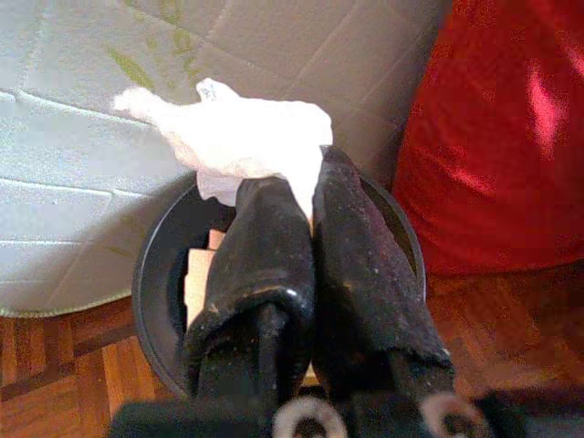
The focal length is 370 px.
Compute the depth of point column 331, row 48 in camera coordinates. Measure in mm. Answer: 357 mm
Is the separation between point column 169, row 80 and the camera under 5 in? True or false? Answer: false
